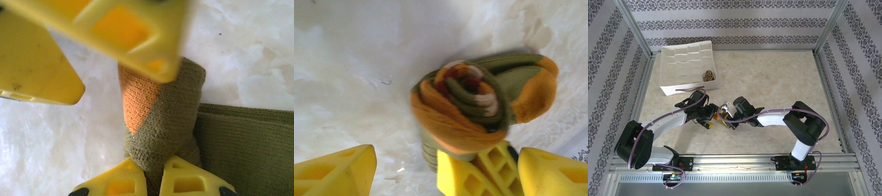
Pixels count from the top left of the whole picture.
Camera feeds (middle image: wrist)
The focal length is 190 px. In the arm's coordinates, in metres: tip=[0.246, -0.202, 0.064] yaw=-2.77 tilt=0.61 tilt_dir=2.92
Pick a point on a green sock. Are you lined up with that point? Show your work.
Green sock: at (483, 99)
Spot straight below the gripper: (408, 90)
Gap right in the picture: about 0.029 m
Gap up in the picture: about 0.012 m (measured parallel to the ground, though from here the point appears below the landing spot)
Picture right, in the arm's axes = (cos(yaw), sin(yaw)) = (cos(-2.77), sin(-2.77)) = (-0.932, -0.363)
Picture up, in the arm's axes = (-sin(yaw), cos(yaw)) = (0.363, -0.932)
Move = gap right * picture right + gap up * picture up = 0.029 * (-0.932, -0.363) + 0.012 * (0.363, -0.932) = (-0.023, -0.022) m
New position = tip + move = (0.246, -0.202) + (-0.023, -0.022) = (0.223, -0.224) m
Length of the move = sqrt((-0.023)^2 + (-0.022)^2) = 0.032 m
Lined up (within 0.02 m)? 0.032 >= 0.02, so no
